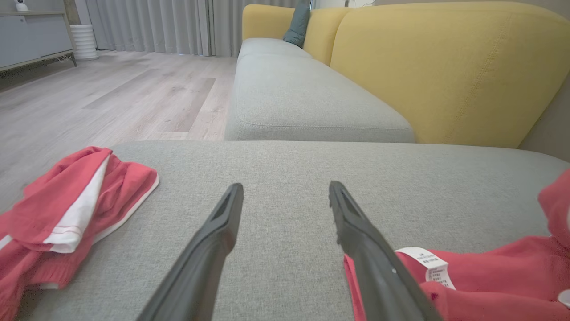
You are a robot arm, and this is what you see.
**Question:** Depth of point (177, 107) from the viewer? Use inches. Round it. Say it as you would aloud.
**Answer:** Fifty-eight inches.

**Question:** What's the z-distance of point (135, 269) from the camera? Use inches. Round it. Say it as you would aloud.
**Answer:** Seven inches.

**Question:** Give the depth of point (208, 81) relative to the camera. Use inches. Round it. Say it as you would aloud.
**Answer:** Eighty-two inches.

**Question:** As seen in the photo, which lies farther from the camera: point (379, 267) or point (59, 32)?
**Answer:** Point (59, 32).

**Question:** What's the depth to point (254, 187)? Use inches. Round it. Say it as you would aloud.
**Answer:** Eleven inches.

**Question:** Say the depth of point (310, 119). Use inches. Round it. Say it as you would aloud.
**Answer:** Twenty-three inches.

